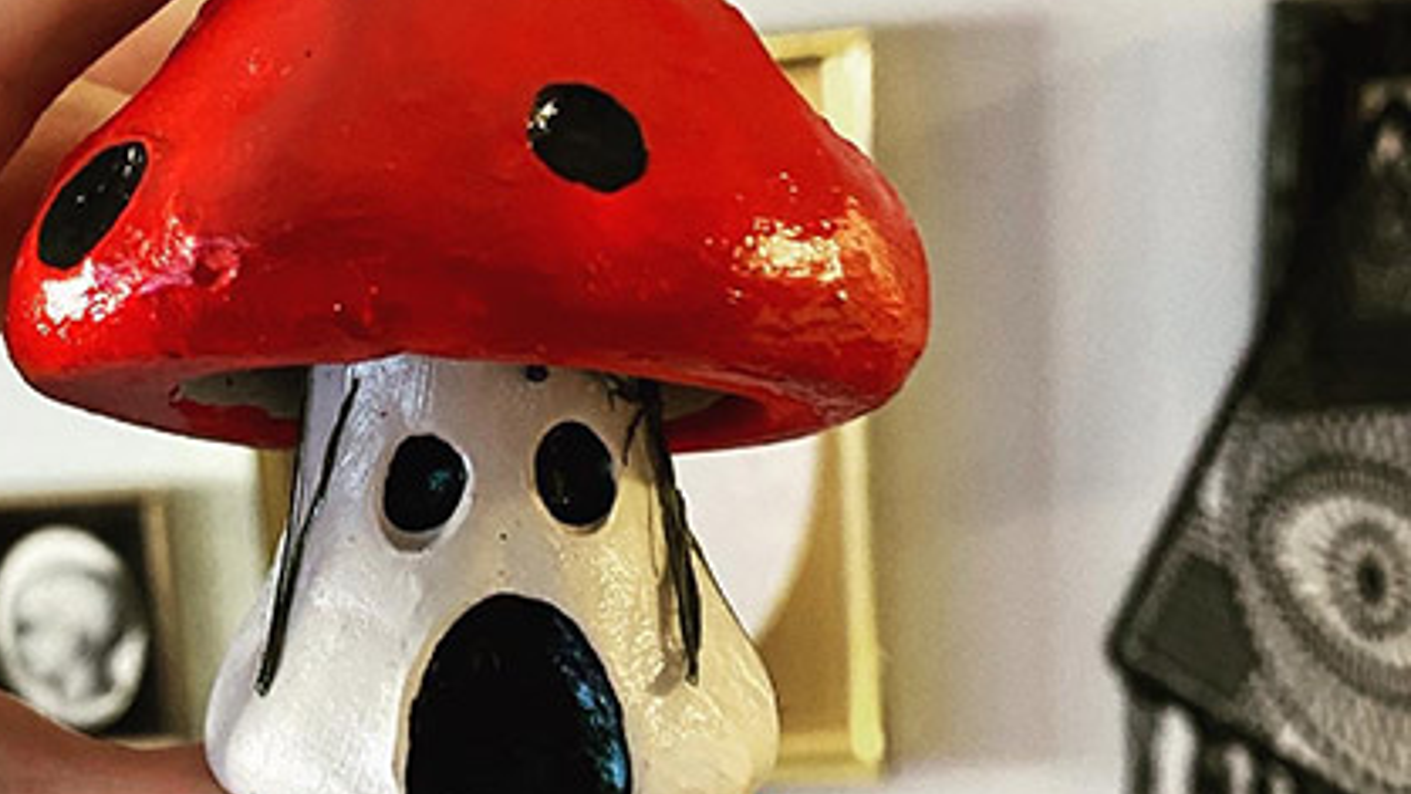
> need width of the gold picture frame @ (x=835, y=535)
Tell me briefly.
Maybe 202 mm.
